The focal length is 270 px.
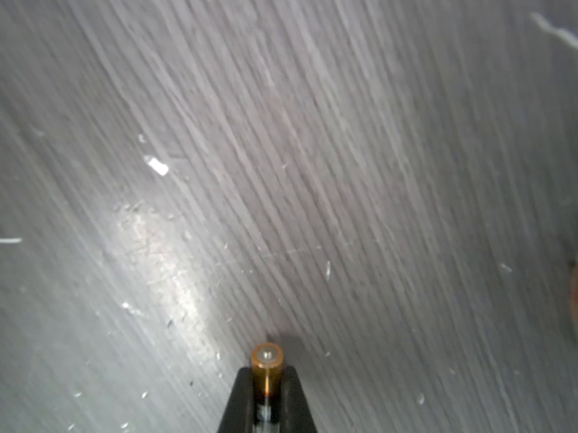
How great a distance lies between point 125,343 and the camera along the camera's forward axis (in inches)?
3.64

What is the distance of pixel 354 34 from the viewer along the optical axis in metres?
0.076

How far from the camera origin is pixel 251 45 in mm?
75

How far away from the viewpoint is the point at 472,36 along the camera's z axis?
0.258 feet

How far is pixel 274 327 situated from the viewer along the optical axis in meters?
0.094

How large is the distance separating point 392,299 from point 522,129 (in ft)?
0.196

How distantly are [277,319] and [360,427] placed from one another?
5.5 cm

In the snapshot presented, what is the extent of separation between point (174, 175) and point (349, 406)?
0.101 metres

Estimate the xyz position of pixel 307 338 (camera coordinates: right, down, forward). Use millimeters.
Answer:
(6, 41, 96)

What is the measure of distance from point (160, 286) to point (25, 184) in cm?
5.1

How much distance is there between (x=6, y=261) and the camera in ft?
0.273

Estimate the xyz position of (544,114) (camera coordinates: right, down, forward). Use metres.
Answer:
(0.071, -0.027, 0.084)

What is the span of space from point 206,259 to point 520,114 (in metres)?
0.100

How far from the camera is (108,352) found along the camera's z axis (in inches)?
3.65

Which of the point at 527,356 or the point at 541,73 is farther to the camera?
the point at 527,356

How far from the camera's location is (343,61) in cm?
7.8

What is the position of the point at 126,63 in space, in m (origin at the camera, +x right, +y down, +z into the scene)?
(-0.046, -0.040, 0.074)

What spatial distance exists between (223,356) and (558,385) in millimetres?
123

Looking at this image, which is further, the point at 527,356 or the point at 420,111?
the point at 527,356

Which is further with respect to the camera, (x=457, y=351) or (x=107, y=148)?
(x=457, y=351)

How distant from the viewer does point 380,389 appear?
0.103m
